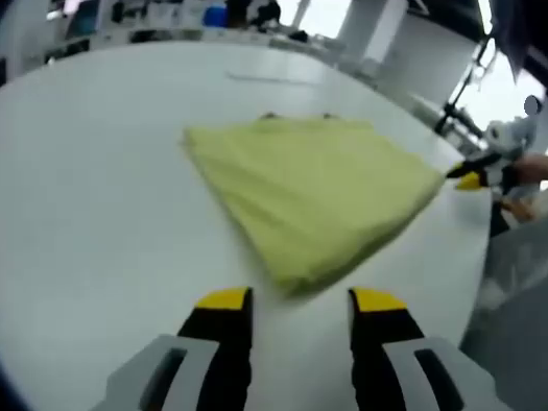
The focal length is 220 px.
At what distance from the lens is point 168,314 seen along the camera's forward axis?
0.360ft

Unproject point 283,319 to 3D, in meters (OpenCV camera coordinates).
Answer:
(0.004, 0.072, 0.126)

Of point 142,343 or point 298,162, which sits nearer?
point 142,343

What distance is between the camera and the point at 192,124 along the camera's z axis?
0.832ft

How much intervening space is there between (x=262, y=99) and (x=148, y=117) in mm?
207

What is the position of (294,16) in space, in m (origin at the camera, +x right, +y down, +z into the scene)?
(0.452, -5.878, 5.030)

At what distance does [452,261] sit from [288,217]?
0.211 metres

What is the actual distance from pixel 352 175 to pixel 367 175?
0.089 feet

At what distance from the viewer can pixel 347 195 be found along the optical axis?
0.707 feet

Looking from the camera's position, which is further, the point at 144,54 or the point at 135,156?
the point at 144,54

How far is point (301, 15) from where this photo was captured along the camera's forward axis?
486.4 centimetres

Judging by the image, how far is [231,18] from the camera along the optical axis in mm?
1713

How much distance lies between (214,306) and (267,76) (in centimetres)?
55.1

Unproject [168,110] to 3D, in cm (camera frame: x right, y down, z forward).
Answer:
(-15.2, -13.1, 26.7)

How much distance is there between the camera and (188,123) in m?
0.253

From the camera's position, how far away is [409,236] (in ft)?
0.691

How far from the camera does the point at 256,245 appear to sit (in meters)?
0.155

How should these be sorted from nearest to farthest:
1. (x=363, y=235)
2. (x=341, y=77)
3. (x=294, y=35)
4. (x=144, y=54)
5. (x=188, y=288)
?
(x=188, y=288)
(x=363, y=235)
(x=144, y=54)
(x=341, y=77)
(x=294, y=35)

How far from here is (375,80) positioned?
114.37 inches

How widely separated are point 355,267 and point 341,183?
0.324 ft

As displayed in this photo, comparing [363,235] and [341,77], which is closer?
[363,235]

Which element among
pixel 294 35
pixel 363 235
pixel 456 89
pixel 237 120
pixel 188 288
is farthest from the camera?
pixel 456 89

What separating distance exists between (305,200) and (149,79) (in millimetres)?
394
